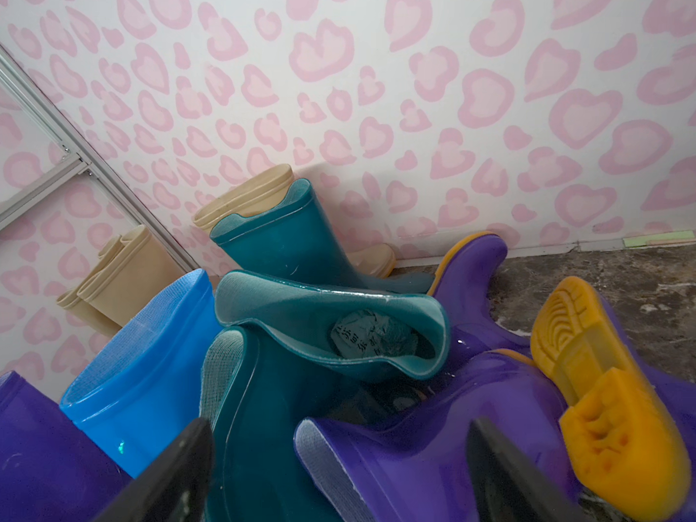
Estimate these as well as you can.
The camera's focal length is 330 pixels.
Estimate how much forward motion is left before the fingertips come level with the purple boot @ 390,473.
Depth-wise, along the approach, the purple boot @ 390,473 lies in front of the fingers by 6.4 centimetres.
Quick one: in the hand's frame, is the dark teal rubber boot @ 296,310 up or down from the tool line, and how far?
In the gripper's own frame, the vertical correction needed to align with the dark teal rubber boot @ 296,310 is 5.8 centimetres down.
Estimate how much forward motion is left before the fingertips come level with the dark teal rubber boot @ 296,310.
Depth-wise, along the approach, the dark teal rubber boot @ 296,310 lies in front of the fingers by 13.4 centimetres.
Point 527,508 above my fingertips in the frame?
No.
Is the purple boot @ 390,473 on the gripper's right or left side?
The purple boot @ 390,473 lies to the gripper's right.
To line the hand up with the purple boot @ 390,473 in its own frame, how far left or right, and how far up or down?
To center the purple boot @ 390,473 on the tool axis, the gripper moves 3.3 centimetres right and 12.4 centimetres down.
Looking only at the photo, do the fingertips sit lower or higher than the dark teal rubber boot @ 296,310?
The fingertips are lower in the photo.
